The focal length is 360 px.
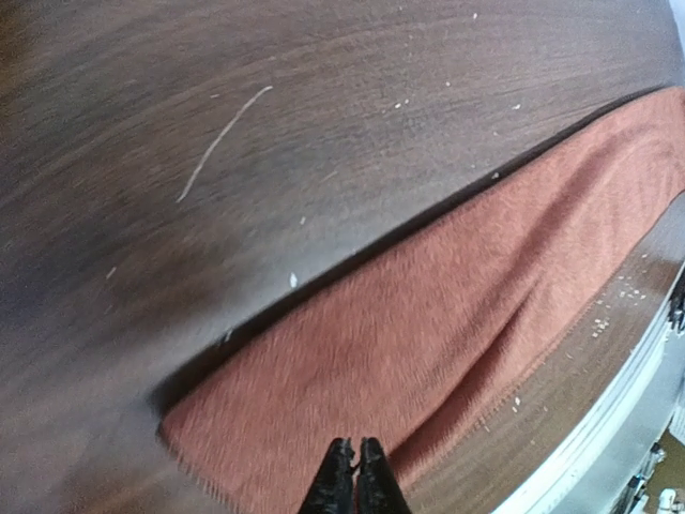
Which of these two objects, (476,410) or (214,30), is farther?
(476,410)

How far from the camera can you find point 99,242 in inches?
4.23

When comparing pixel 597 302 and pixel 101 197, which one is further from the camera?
pixel 597 302

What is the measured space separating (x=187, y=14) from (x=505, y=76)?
0.168 metres

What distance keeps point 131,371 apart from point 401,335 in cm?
11.9

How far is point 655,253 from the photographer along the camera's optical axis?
32.9 cm

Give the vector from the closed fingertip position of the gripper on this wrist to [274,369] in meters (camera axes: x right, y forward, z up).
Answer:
(-0.032, 0.045, 0.012)

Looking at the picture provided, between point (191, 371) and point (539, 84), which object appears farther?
point (539, 84)

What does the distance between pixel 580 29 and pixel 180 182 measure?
306 mm

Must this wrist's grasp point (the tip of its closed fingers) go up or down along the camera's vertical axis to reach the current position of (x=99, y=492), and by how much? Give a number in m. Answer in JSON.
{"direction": "down", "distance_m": 0.051}

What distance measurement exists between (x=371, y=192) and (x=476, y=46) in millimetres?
107

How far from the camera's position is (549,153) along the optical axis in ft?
0.653

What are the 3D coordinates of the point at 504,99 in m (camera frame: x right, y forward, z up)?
(0.087, 0.177, 0.096)

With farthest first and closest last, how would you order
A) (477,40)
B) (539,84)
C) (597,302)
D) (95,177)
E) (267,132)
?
1. (597,302)
2. (539,84)
3. (477,40)
4. (267,132)
5. (95,177)

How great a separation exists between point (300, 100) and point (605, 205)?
25.8cm

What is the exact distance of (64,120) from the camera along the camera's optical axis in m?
0.093

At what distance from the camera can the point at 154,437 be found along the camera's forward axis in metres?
0.127

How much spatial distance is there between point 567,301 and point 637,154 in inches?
7.39

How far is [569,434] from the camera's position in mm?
297

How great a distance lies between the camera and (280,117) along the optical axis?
0.129 m

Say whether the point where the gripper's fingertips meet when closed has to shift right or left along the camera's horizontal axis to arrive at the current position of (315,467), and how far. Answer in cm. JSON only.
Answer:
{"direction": "left", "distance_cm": 1.9}

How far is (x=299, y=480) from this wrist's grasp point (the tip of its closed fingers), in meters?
0.083

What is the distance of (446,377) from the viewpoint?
0.180m

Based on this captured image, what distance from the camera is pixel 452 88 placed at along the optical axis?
160 millimetres

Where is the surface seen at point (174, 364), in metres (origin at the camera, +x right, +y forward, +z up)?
(-0.070, 0.127, -0.038)

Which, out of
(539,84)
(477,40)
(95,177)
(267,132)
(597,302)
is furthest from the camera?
(597,302)

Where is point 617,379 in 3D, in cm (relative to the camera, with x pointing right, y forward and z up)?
(31.4, 33.2, -13.2)
